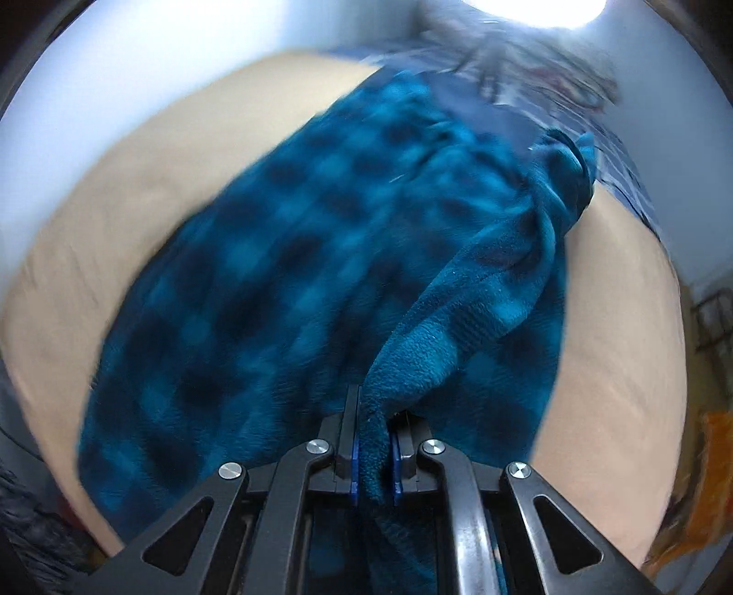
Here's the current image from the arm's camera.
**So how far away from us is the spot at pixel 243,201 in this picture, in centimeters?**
17.3

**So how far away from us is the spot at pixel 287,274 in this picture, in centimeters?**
16.1

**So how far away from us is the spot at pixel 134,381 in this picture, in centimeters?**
11.8

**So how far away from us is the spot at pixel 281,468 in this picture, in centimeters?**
6.7

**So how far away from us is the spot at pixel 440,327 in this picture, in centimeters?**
11.3

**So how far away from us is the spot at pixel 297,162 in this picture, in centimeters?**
19.4

